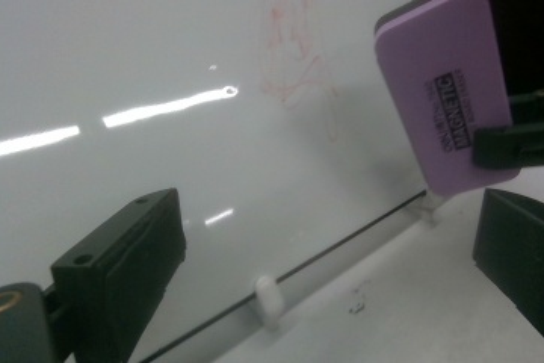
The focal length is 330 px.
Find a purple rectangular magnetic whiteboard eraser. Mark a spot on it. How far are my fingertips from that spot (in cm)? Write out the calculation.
Where the fingertips would meet: pixel (324, 200), depth ≈ 11.2 cm
Purple rectangular magnetic whiteboard eraser: pixel (435, 43), depth ≈ 14.9 cm
Ahead = object depth - fingertip depth = 14.9 - 11.2 = 3.7 cm
Right of the fingertips ≈ 5.4 cm
Down from the fingertips ≈ -7.0 cm
Straight-line distance = √(ahead² + right² + down²) = √(3.7² + 5.4² + (-7.0)²) = 9.6 cm
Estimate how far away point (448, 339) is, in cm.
19.6
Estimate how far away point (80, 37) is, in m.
0.149
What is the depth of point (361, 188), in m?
0.230
